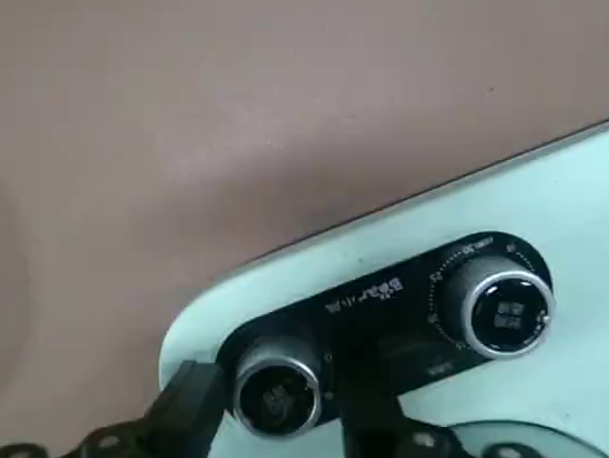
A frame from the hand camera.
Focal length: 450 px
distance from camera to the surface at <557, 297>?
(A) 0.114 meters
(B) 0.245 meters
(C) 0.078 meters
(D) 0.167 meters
D

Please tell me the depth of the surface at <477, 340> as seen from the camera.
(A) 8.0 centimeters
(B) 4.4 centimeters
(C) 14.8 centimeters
C

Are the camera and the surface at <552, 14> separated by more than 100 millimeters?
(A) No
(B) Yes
B

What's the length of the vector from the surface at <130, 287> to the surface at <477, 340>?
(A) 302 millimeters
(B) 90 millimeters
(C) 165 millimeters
C

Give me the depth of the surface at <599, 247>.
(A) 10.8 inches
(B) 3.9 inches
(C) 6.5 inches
C

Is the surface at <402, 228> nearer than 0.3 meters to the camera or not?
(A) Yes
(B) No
A

